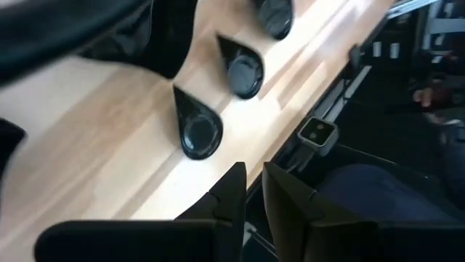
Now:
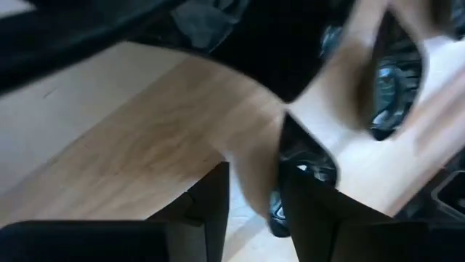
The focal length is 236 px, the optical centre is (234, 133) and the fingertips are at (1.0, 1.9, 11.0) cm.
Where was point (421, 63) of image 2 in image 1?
[256, 55]
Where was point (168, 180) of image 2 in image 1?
[123, 128]
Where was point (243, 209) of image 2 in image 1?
[168, 146]
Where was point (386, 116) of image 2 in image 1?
[246, 85]
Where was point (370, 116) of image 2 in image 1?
[231, 86]
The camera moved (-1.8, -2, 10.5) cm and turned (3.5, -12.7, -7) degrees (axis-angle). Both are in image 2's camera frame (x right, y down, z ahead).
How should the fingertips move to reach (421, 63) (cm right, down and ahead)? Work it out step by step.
In image 1: (256, 55)
Lens distortion: small
With the camera's turn undone = (256, 55) rotated by (-3.5, 12.7, 7) degrees = (319, 74)
Parallax in x = 319 − 421 = -102 px
Pixels from centre = 319 − 234 = 85 px
Depth = (focal length × move right − pixels from centre × move ahead) ÷ parallax = (236 × (-1.8) − 85 × 10.5) ÷ (-102) = (-424.8 − 892.5) ÷ (-102) = -1317.3 ÷ (-102) = 12.9 cm
Right of the camera ≈ 10.4 cm
Down from the camera ≈ -3.9 cm
From the fingertips = (right, down, depth) − fingertips = (10.4, -3.9, 12.9) − (1.0, 1.9, 11.0) = (9.4, -5.8, 1.9) cm
Between the fingers? no
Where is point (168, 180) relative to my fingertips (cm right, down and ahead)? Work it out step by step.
In image 1: (123, 128)
Lens distortion: small
With the camera's turn undone = (123, 128) rotated by (-3.5, 12.7, 7) degrees = (182, 133)
Parallax in y = 133 − 180 = -47 px
Pixels from centre = 133 − 133 = 0 px
Depth = (focal length × move down − pixels from centre × move ahead) ÷ parallax = (236 × (-2) − 0 × 10.5) ÷ (-47) = (-472 − 0) ÷ (-47) = -472 ÷ (-47) = 10.0 cm
Right of the camera = (x − centre x) × depth ÷ focal length = (168 − 234) × 10.0 ÷ 236 = -2.8 cm
Down from the camera = (y − centre y) × depth ÷ focal length = (180 − 133) × 10.0 ÷ 236 = 2.0 cm
From the fingertips = (right, down, depth) − fingertips = (-2.8, 2.0, 10.0) − (1.0, 1.9, 11.0) = (-3.8, 0.1, -1.0) cm
Between the fingers? maybe
